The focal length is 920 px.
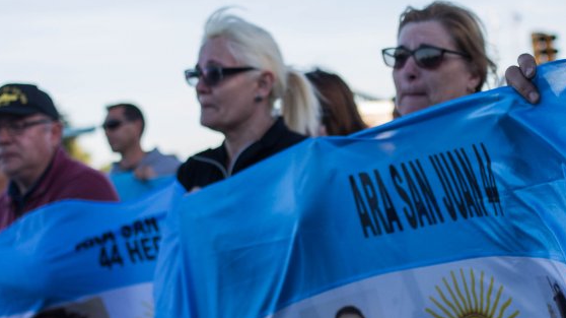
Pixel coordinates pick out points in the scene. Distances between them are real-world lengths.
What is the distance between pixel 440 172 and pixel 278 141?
1.12m

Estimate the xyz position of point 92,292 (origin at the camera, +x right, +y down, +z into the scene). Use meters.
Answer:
(-0.83, 0.59, 4.12)

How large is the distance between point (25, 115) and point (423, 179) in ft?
7.74

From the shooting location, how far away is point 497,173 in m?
2.38

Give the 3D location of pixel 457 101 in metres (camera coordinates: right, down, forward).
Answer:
(0.49, -0.16, 2.55)

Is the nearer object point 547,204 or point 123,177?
point 547,204

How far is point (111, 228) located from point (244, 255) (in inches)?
40.5

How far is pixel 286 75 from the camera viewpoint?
159 inches

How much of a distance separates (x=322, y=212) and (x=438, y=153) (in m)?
0.55

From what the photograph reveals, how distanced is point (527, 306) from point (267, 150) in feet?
4.89

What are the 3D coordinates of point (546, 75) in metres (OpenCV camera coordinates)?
(0.63, -0.20, 2.17)

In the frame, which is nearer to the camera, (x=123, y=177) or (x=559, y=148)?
(x=559, y=148)

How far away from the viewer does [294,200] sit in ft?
10.2

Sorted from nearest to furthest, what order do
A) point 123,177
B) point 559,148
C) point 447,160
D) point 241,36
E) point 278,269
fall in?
point 559,148 < point 447,160 < point 278,269 < point 241,36 < point 123,177

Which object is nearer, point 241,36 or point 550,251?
point 550,251

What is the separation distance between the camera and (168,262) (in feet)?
11.5

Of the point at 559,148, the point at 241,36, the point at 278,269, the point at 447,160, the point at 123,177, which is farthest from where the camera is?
the point at 123,177

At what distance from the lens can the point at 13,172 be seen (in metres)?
4.40

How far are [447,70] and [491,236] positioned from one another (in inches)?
49.3

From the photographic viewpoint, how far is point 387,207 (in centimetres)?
279

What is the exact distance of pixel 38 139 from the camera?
4.39 meters

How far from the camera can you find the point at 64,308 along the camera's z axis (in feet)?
13.7

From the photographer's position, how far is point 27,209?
14.5 feet
